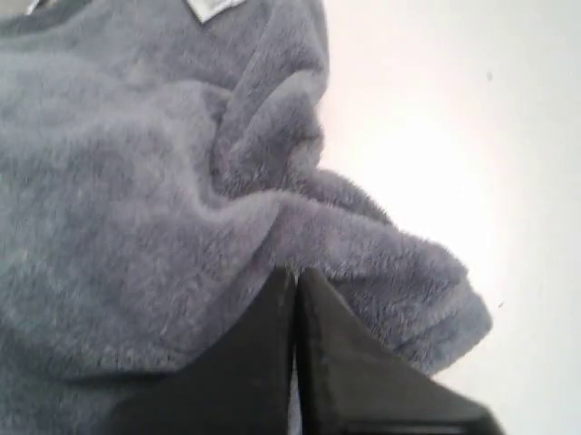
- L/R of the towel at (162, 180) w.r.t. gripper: left
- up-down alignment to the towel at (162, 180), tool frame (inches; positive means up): 0.8
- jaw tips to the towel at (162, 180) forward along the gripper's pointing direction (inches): 2.5
